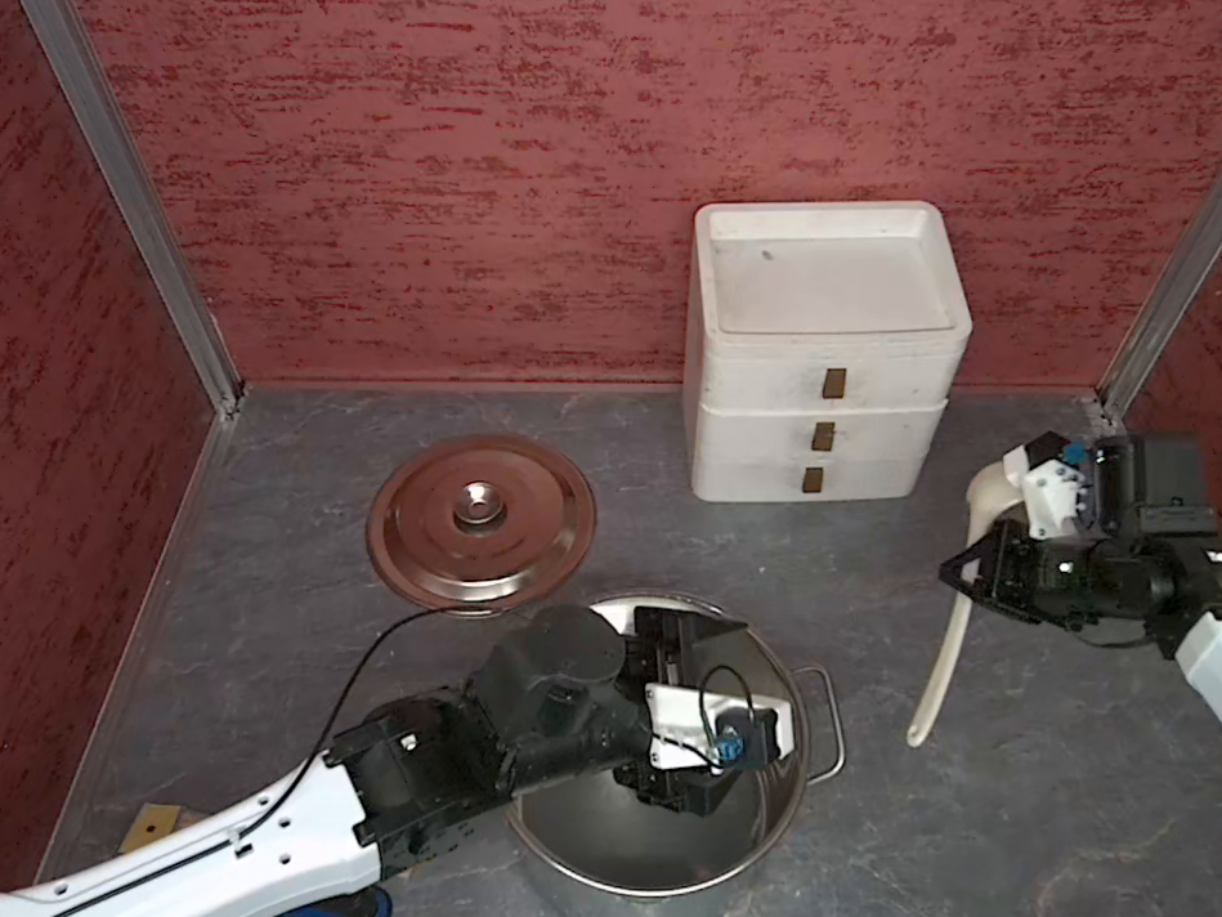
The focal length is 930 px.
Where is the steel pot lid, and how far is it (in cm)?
(469, 526), 108.0 cm
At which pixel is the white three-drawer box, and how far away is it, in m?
(824, 343), 0.933 m
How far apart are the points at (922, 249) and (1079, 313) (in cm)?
28.4
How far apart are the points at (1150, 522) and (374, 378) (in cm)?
96.6
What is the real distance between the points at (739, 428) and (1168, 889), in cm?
59.0
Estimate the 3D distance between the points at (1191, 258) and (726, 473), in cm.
59.2
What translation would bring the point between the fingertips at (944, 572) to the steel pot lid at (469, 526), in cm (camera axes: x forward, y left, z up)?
28.0, 45.6, 2.5
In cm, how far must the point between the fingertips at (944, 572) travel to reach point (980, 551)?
5.0
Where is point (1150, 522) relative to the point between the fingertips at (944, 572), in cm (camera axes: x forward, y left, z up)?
-19.7, -6.7, 5.3
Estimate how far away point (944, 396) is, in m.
1.01
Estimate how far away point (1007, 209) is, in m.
1.06
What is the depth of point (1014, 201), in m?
1.05
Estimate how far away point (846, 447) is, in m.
1.03
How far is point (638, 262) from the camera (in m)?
1.11
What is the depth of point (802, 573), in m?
1.06
